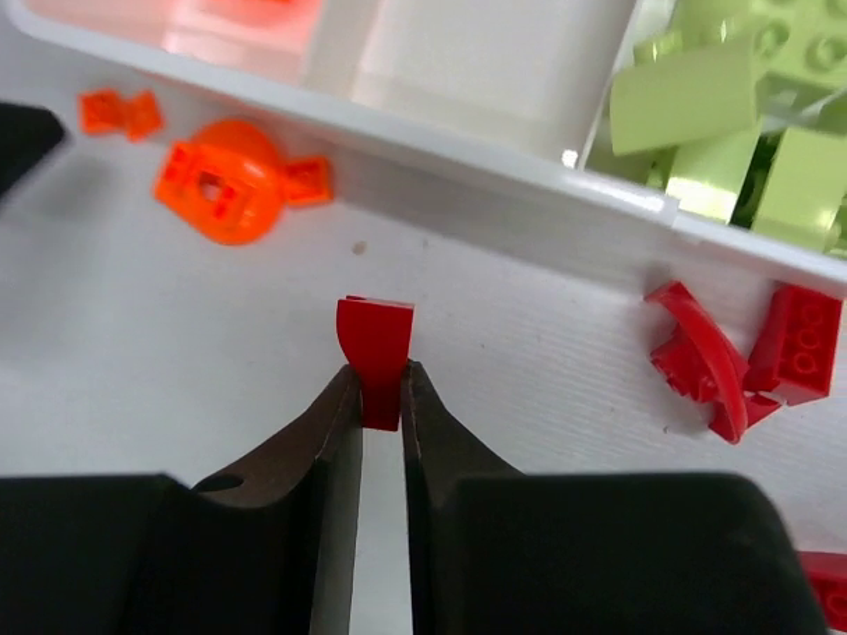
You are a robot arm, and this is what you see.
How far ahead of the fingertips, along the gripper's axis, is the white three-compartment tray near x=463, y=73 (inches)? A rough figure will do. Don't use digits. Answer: four inches
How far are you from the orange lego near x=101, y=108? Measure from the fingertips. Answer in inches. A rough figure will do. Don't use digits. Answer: seven inches
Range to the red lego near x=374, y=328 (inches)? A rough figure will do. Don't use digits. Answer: five inches
